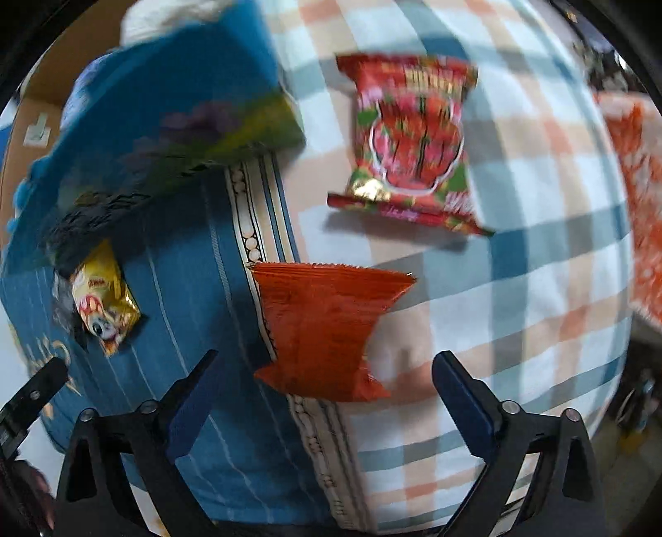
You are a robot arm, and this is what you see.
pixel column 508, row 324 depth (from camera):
5.9 inches
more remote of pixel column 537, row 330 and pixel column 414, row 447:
pixel column 414, row 447
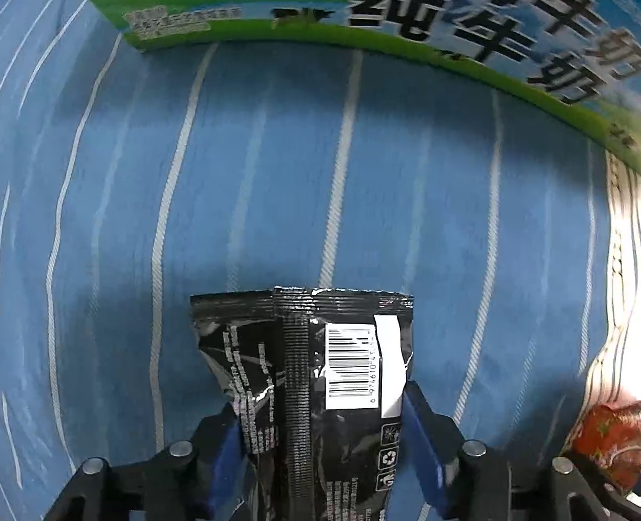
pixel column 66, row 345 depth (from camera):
4.7 inches
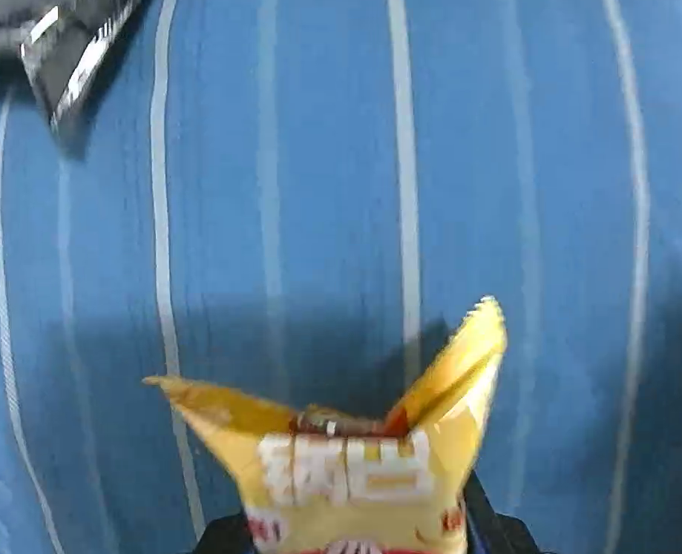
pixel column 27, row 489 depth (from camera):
5.5 inches
